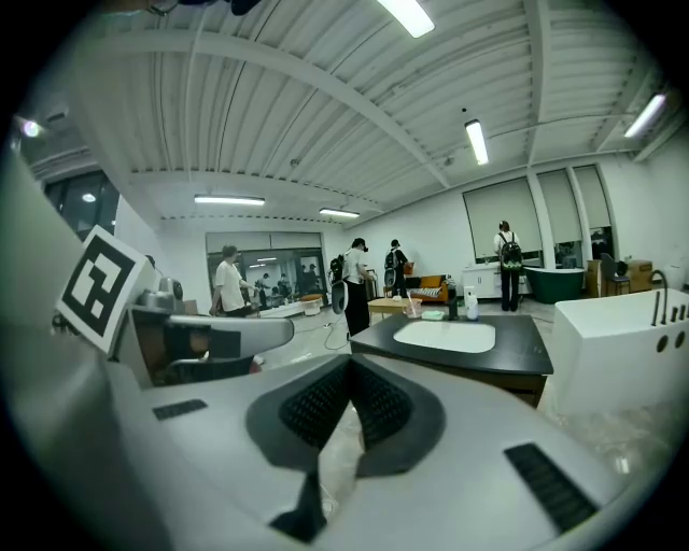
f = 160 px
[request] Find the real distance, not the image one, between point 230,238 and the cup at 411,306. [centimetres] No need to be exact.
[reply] Straight line: 478 cm.
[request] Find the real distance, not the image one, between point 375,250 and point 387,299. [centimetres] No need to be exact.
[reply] Straight line: 262 cm.
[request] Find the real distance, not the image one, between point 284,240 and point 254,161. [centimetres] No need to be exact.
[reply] Straight line: 299 cm.
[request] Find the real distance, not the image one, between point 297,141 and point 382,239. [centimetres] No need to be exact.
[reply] Straight line: 385 cm.
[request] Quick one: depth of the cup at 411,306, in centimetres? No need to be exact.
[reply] Its depth is about 96 cm.
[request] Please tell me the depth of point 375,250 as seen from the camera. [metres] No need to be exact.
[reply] That's 5.37 m.
